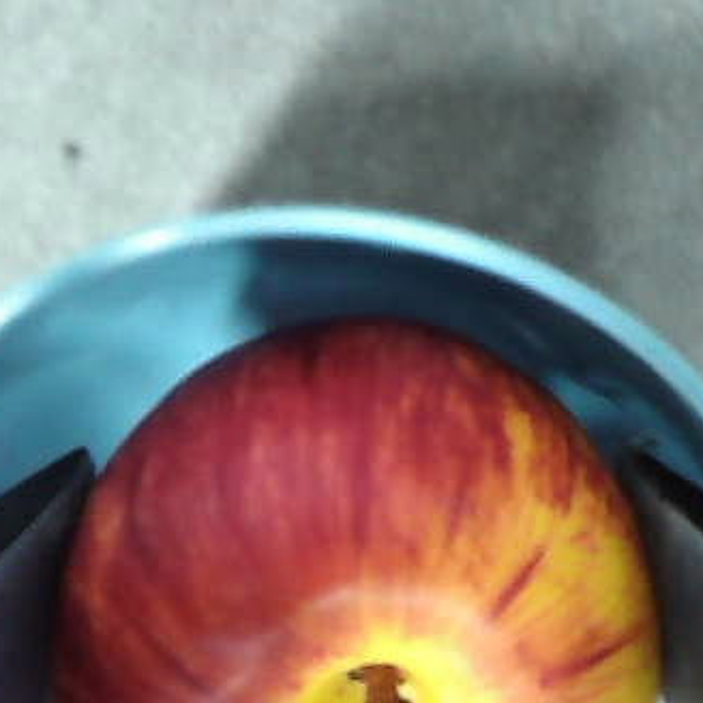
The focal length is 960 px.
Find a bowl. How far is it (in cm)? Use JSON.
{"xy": [69, 361], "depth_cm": 13.4}
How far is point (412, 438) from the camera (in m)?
0.10
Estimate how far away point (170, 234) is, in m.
0.10
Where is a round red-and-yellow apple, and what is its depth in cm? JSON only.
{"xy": [359, 521], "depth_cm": 9.5}
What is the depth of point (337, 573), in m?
0.09
